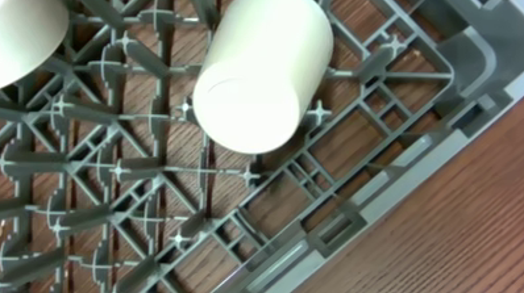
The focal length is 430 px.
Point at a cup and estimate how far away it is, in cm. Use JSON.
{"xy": [263, 51], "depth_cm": 21.1}
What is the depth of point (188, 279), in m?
0.333
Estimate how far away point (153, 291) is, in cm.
33.2
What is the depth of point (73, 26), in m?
0.333
